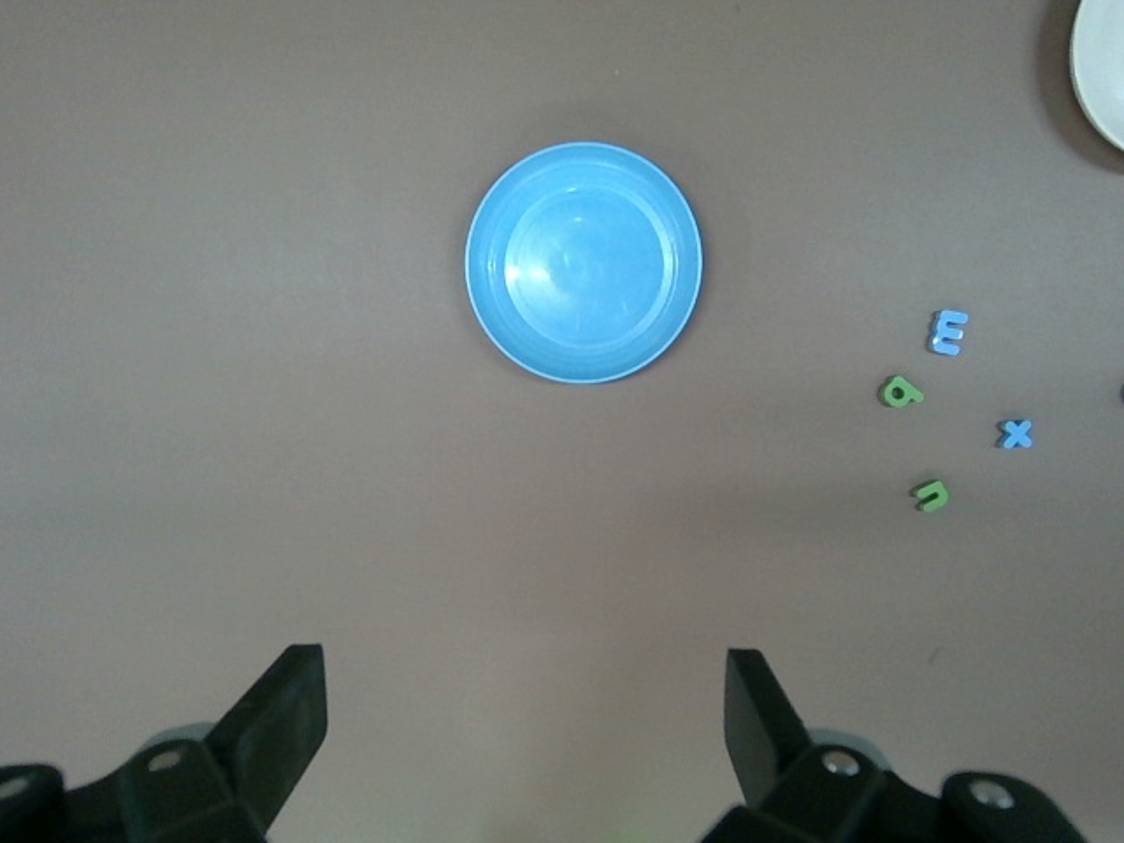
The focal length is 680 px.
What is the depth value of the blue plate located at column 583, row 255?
59.1 centimetres from the camera.
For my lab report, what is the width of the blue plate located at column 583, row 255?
Looks like 19.9 centimetres.
